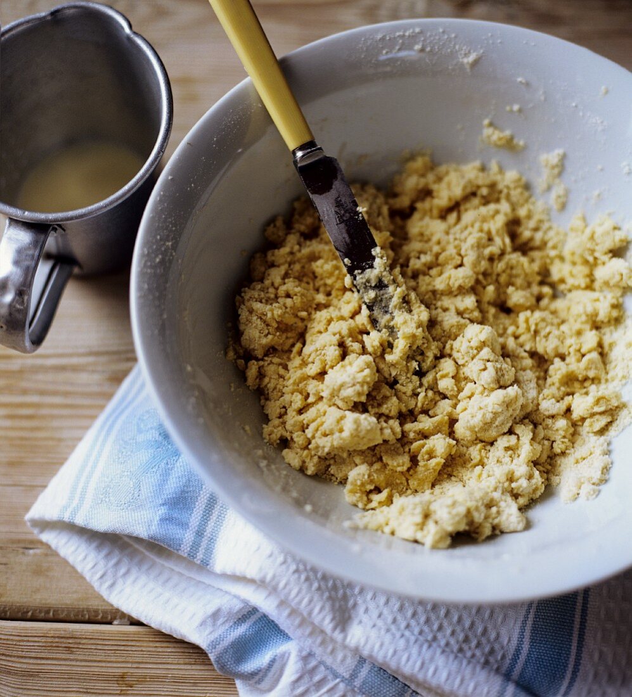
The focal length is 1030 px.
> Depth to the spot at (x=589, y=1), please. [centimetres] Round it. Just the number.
58
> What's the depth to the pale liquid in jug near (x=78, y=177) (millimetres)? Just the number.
540
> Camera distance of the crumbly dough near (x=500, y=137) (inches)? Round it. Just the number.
20
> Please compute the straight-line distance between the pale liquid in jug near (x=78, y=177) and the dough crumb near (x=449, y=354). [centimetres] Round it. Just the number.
22
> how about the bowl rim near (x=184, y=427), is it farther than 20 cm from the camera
yes
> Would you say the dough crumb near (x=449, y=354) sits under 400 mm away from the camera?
no
